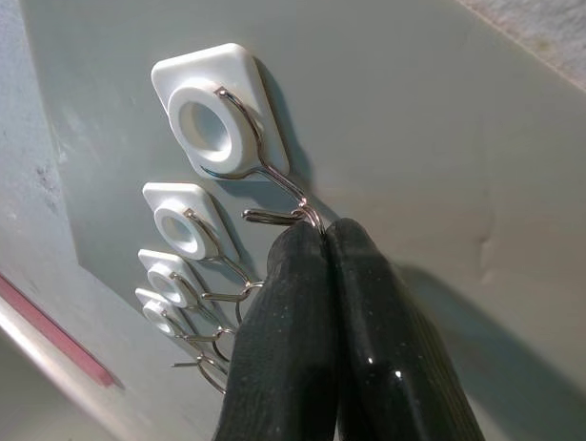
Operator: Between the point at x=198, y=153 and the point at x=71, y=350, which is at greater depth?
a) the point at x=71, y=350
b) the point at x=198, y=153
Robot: a
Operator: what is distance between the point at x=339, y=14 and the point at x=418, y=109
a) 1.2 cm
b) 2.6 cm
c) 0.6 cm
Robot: b
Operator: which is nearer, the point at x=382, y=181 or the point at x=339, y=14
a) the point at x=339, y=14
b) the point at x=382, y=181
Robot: a
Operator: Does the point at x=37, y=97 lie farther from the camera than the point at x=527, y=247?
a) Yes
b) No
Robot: a
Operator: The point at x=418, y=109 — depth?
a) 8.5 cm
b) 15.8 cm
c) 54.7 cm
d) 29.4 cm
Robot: a
